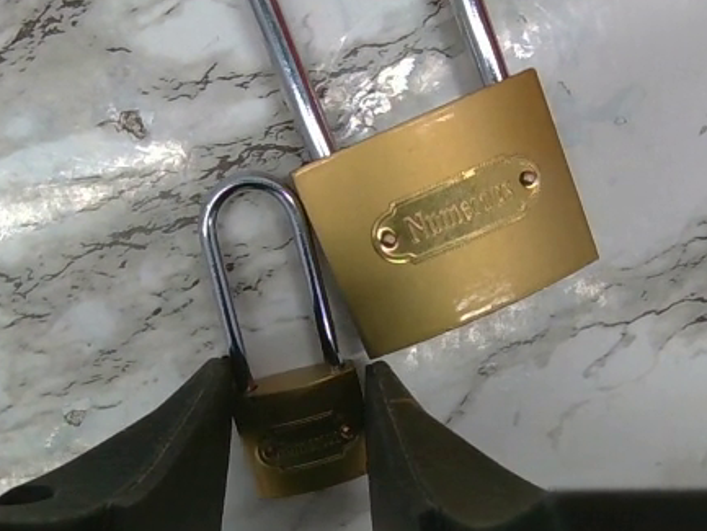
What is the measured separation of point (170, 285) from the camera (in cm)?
14.7

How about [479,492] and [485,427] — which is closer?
[479,492]

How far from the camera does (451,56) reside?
14.8 centimetres

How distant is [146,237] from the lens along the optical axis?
5.69 inches

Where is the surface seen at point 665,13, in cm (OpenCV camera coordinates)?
(7.2, -5.8, 15.3)

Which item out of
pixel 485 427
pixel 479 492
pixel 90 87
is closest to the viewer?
pixel 479 492

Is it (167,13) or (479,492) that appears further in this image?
(167,13)

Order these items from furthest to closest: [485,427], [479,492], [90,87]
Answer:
[485,427] > [90,87] > [479,492]

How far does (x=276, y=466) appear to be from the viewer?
145 millimetres

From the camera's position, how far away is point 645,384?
0.164m

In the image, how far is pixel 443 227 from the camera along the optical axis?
0.137 m

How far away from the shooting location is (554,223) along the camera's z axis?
140 mm

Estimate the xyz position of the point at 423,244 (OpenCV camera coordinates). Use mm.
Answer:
(15, -4, 137)

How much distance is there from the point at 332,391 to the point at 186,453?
0.052 m

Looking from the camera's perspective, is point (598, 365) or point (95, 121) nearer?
point (95, 121)

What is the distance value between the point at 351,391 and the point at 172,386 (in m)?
0.043

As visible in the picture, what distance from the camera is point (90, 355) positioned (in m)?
0.146

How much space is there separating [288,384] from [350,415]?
0.016 m

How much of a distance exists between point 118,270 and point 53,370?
0.029 meters

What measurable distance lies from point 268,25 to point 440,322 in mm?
73

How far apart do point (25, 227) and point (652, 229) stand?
14.8 cm

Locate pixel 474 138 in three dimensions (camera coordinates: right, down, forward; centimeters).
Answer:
(2.5, -2.6, 13.5)

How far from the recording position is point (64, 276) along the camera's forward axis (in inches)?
5.64
